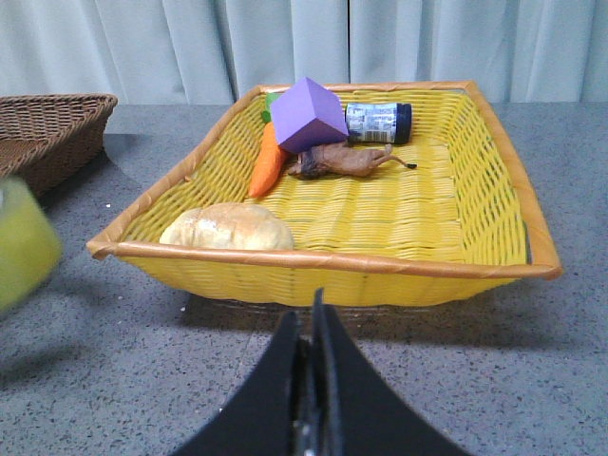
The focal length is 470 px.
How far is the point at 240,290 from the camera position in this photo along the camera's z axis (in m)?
0.321

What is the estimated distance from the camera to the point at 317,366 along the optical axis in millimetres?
94

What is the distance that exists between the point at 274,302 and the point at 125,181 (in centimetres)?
31.9

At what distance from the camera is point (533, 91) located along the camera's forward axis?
2.253 ft

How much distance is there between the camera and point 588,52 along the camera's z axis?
651mm

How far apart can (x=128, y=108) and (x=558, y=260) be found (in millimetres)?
731

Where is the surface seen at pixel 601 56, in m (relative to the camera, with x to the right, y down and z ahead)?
(0.418, -0.223, 0.654)

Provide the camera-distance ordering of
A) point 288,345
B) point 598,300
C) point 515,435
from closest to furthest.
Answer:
point 288,345, point 515,435, point 598,300

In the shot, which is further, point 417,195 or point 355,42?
point 355,42

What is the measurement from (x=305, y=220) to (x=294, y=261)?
0.555 feet

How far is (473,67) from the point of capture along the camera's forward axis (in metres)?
0.688

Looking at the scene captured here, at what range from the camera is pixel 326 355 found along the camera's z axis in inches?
3.48

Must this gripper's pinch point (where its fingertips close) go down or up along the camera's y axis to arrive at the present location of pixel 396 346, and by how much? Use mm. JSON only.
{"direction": "down", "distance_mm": 56}

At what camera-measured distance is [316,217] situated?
44.9 centimetres

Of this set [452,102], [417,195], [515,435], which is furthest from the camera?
[452,102]

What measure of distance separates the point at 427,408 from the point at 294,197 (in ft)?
0.861

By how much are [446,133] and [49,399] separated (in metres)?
0.483

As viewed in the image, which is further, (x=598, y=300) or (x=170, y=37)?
(x=170, y=37)

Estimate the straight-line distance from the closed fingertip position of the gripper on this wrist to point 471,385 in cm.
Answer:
21.2

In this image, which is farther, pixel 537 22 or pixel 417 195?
pixel 537 22

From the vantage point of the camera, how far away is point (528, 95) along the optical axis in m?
0.693

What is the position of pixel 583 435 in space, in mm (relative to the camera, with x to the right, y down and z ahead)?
(154, 119, 256)

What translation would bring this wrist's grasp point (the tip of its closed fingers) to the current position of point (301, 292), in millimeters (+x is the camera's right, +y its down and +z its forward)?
(-3, 18, 195)

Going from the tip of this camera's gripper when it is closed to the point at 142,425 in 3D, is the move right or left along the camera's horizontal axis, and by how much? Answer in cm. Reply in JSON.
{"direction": "left", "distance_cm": 9.8}

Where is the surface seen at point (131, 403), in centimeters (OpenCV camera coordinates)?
(-10.6, 11.7, 29.6)

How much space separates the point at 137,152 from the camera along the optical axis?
641 mm

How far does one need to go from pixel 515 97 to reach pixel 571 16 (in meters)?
0.124
